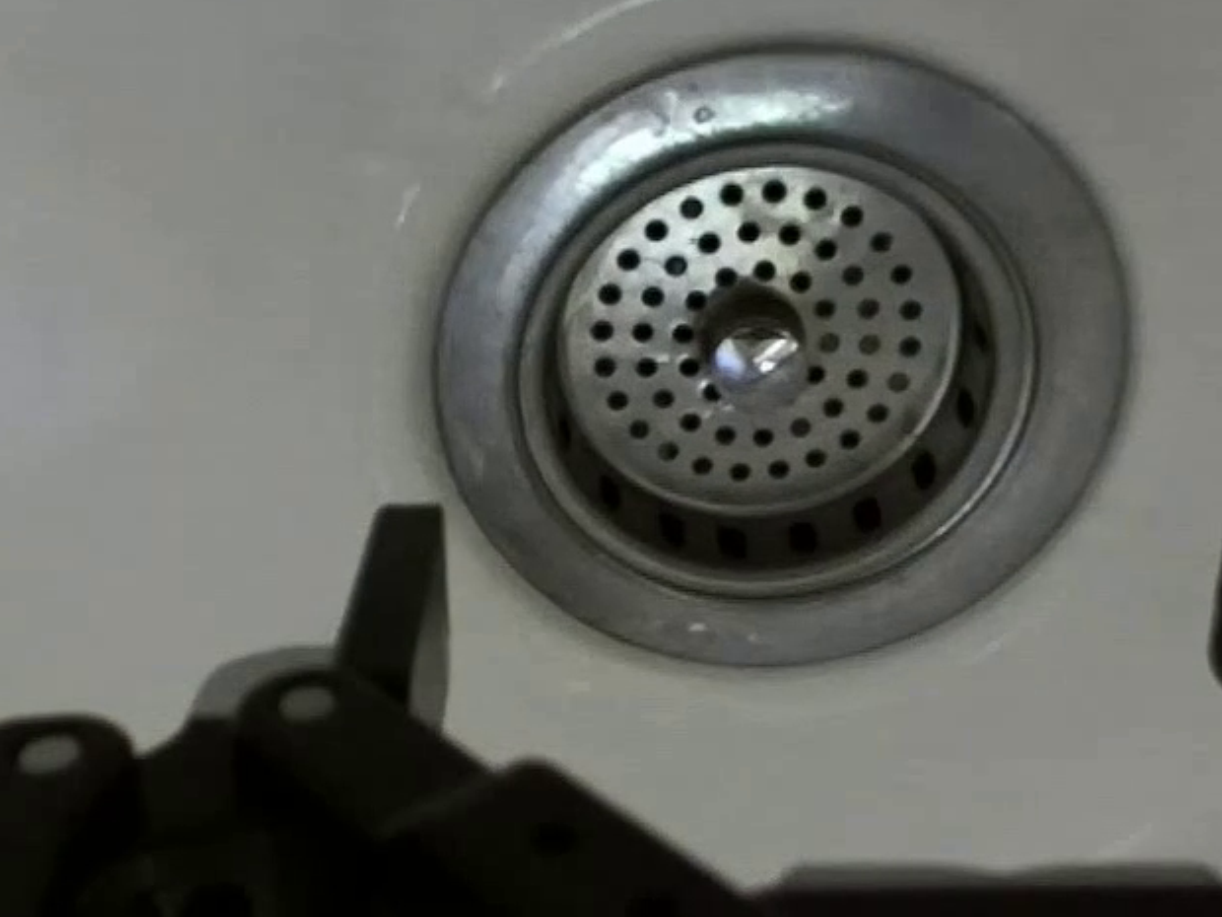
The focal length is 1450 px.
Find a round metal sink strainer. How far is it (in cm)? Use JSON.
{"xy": [785, 318], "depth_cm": 23.4}
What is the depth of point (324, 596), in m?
0.255
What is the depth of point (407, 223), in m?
0.223
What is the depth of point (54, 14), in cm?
20.8
